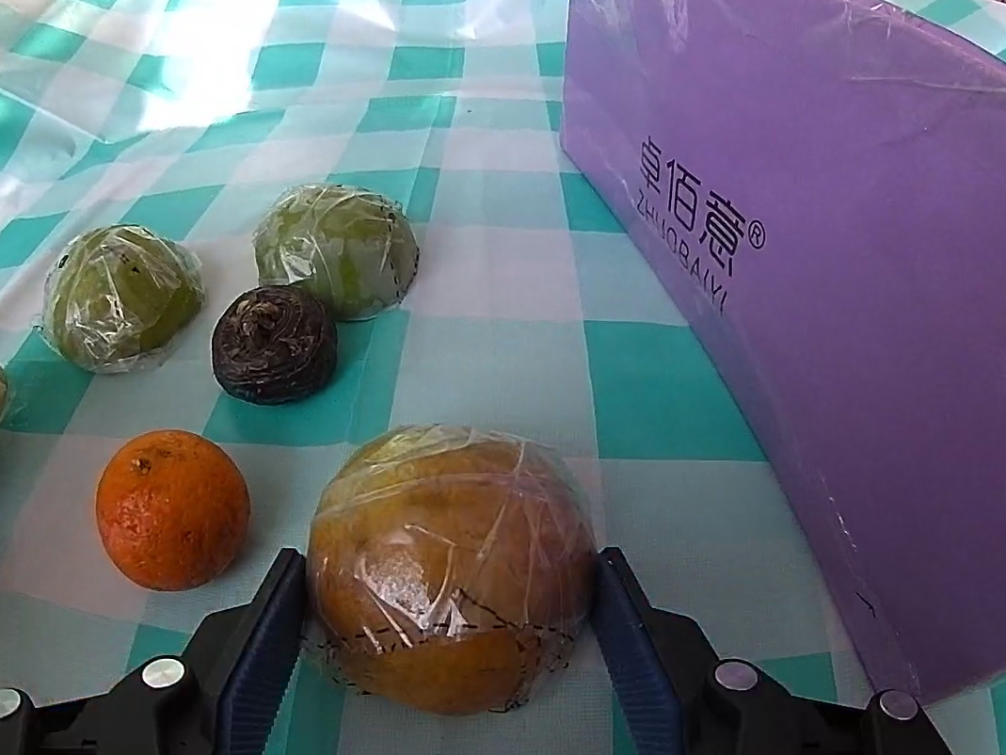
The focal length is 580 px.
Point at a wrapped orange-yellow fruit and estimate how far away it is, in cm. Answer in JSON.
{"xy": [452, 556], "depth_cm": 9.6}
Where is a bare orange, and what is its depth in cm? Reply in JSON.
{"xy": [171, 509], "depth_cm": 11.2}
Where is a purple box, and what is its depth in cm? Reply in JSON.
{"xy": [918, 283], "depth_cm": 7.5}
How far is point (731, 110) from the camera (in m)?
0.115
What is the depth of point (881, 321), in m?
0.086
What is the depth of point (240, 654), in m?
0.078
